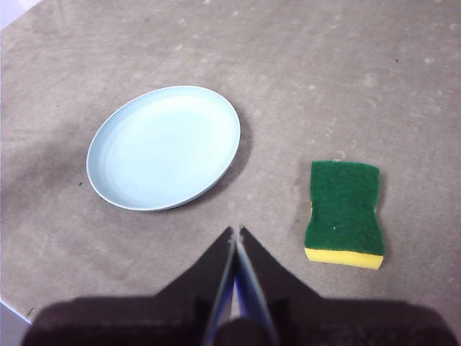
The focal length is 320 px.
Looking at the picture, what's the actual width of the plate near (x=164, y=145)? I need it in centimetres. No need to be exact. Just the number. -> 20
Measured side to side, is the sponge near (x=345, y=213) larger than 3 cm? (Y/N) -> Y
How far is the plate near (x=164, y=145) to the sponge near (x=345, y=213)? I need it in centimetres. No need to be exact. Just the number. -> 25
How long is the sponge near (x=345, y=213) physically? I need it in centimetres. No need to be exact. Just the number. -> 10
How far does the camera sit from the plate near (x=164, y=145)? I need it in centimetres. No need to be exact. Just the number. -> 43
